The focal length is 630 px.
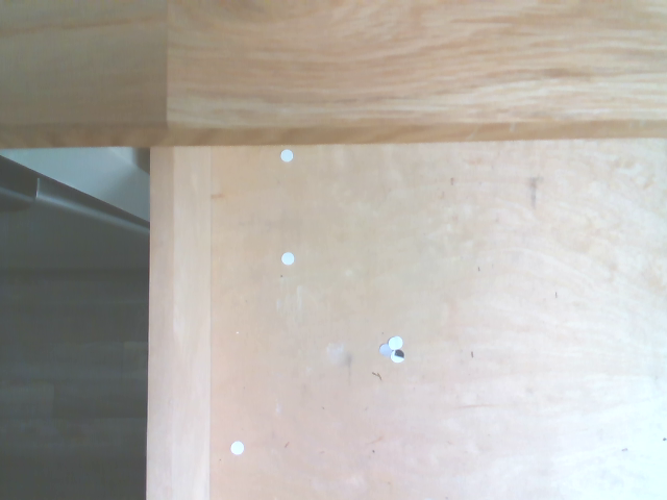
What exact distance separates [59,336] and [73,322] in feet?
0.134

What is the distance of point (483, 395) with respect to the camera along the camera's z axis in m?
0.391

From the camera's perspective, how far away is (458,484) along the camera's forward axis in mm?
386

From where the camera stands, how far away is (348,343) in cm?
39.4

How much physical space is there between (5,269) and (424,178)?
3.897ft

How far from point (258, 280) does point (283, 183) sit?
0.205 feet

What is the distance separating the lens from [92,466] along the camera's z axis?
1.309m

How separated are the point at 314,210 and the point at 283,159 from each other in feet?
0.122

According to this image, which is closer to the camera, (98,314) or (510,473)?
(510,473)

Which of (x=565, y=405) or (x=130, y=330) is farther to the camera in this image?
(x=130, y=330)

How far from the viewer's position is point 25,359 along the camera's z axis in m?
1.324

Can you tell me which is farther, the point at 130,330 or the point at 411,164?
the point at 130,330

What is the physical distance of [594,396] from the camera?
1.285ft

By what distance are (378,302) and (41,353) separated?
114.2cm

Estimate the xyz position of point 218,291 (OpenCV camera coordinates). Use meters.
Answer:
(-0.072, 0.029, 0.390)

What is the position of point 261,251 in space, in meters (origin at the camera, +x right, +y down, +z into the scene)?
(-0.046, 0.004, 0.393)

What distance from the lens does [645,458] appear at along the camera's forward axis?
38.9 centimetres

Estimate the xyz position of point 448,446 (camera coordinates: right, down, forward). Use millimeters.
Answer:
(70, 124, 388)

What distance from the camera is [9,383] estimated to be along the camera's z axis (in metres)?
1.318

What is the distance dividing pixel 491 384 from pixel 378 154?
0.159 m

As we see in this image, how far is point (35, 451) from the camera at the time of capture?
1.309 meters
